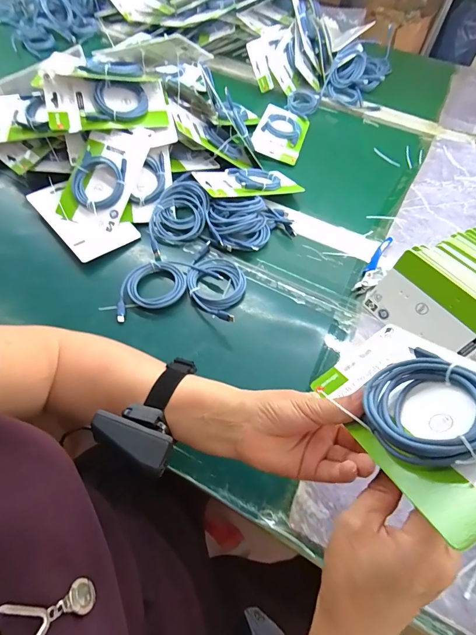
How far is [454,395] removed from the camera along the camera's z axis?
232 mm

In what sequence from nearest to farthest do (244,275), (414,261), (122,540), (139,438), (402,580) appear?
1. (402,580)
2. (139,438)
3. (122,540)
4. (414,261)
5. (244,275)

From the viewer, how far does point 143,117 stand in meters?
0.54

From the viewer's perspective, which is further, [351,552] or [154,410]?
[154,410]

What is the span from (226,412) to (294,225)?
14.46 inches

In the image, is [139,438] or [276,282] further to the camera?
[276,282]

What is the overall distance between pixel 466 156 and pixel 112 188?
0.72m

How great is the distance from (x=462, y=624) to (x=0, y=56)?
1.60m

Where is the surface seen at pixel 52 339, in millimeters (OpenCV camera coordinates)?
(-185, 22, 339)

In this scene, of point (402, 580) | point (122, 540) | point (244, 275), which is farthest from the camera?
point (244, 275)

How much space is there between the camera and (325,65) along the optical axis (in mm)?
851

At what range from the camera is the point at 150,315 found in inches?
18.60

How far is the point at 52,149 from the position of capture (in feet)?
1.88

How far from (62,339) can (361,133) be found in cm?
76.3

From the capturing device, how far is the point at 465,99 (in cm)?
90.0

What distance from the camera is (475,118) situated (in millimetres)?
804

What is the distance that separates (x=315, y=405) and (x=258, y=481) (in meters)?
0.14

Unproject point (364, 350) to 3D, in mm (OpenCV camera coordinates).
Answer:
(122, 32, 324)

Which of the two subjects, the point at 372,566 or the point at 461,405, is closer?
the point at 372,566

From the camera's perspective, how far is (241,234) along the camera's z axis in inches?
20.65

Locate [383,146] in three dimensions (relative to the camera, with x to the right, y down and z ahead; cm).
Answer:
(31.6, -37.2, 73.4)

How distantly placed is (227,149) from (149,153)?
0.459 feet

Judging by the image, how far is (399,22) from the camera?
2.11 meters
